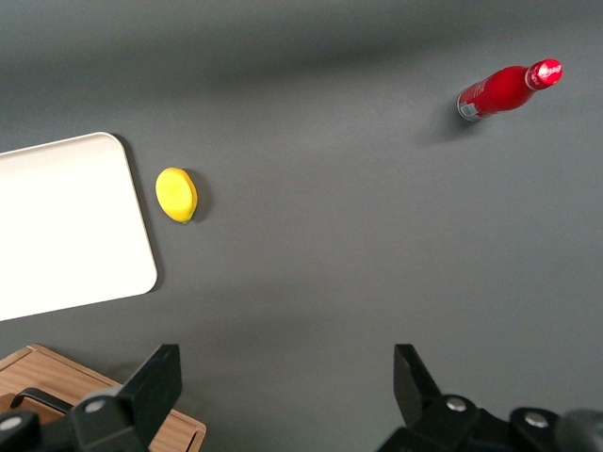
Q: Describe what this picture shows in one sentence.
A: A robot gripper is over a plain grey surface holding a lemon-like item, a red bottle, a white tray-like panel and a wooden board or box.
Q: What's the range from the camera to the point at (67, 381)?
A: 0.593 metres
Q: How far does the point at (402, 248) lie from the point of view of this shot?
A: 0.595 metres
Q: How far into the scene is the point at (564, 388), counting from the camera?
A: 0.632 metres
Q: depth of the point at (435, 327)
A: 0.616 metres
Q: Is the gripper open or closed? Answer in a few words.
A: It is open.
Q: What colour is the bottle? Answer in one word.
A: Red
